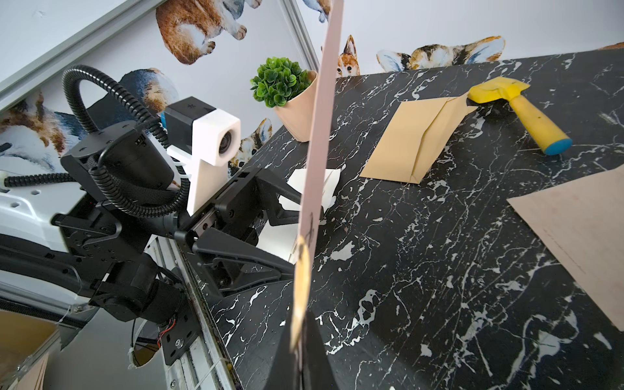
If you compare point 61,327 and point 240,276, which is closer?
point 240,276

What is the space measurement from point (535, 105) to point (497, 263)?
0.866 feet

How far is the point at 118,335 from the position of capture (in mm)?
469

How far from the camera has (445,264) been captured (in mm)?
264

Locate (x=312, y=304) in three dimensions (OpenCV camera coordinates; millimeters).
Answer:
(15, 144, 314)

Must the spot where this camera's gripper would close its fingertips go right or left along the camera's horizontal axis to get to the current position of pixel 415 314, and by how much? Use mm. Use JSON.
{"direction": "right", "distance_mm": 129}

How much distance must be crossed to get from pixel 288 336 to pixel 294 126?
0.523m

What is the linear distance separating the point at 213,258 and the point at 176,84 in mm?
594

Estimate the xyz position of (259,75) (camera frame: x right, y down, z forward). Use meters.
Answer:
(-0.104, -0.271, 0.521)

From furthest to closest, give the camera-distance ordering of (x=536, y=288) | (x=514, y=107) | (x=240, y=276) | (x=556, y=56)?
(x=556, y=56) > (x=514, y=107) > (x=536, y=288) > (x=240, y=276)

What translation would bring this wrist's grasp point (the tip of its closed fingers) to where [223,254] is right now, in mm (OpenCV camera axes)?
(-59, -11, 66)

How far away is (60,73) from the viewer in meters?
0.458

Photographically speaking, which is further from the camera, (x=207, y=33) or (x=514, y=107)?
(x=207, y=33)

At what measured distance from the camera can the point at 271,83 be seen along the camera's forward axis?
49.2 cm

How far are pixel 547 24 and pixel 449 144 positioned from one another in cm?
27.7

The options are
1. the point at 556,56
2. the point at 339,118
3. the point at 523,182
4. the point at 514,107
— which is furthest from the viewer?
the point at 339,118

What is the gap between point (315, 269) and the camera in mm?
344

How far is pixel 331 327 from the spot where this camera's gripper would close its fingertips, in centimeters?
22.0

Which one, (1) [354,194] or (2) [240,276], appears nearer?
(2) [240,276]

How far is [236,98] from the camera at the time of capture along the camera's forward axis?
0.685m

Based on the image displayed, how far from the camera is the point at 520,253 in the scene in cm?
23.7

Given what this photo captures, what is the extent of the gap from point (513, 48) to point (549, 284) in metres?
0.457

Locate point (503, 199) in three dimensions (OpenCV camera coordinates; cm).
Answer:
(25.6, 0.3, 27.7)

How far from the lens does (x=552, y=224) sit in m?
0.239

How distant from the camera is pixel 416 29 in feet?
1.720

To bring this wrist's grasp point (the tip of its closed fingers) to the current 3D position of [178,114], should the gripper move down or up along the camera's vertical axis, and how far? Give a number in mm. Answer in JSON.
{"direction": "up", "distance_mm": 104}

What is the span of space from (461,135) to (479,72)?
0.583 ft
